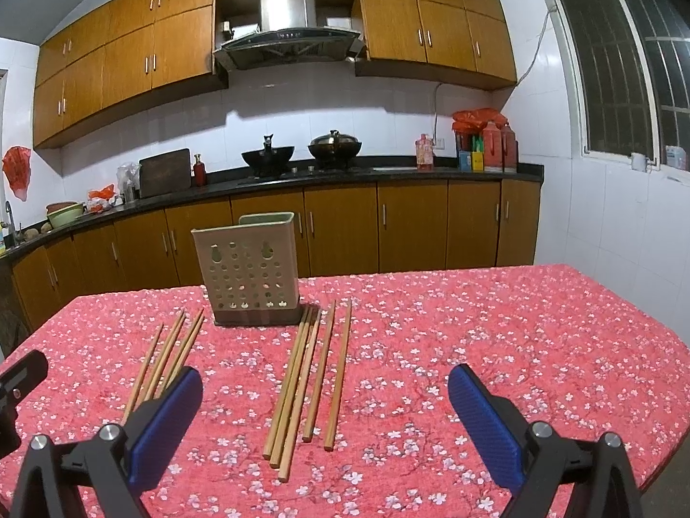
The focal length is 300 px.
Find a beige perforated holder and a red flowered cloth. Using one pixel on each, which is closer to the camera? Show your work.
Beige perforated holder: at (246, 260), depth: about 36.7 cm
Red flowered cloth: at (388, 515), depth: about 15.5 cm
Comparison: 15.5 < 36.7
Answer: red flowered cloth
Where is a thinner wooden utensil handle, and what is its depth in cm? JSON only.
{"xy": [348, 319], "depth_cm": 40.4}
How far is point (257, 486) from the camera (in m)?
0.182
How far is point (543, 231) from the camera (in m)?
1.558
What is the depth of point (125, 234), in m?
1.390
